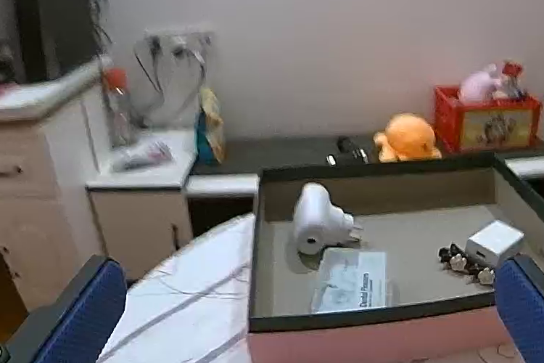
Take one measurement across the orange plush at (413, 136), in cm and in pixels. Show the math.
Real size ≈ 18.6 cm
Opposite edges: (374, 139), (435, 135)
Size in pixels = √((435 - 374)² + (139 - 135)²) = 61 px
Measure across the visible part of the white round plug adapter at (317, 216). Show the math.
Real size ≈ 4.9 cm
Opposite edges: (292, 225), (340, 209)
Size in pixels = √((340 - 292)² + (225 - 209)²) = 51 px
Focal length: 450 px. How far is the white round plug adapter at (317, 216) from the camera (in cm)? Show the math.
Distance from the camera = focal length × real size / size in pixels = 450 × 4.9 / 51 = 43.2 cm
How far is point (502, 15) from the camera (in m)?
1.420
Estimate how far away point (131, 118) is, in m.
1.428
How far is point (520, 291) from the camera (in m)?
0.091
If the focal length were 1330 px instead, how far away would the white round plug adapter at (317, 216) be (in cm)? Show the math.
Distance from the camera = focal length × real size / size in pixels = 1330 × 4.9 / 51 = 127.8 cm
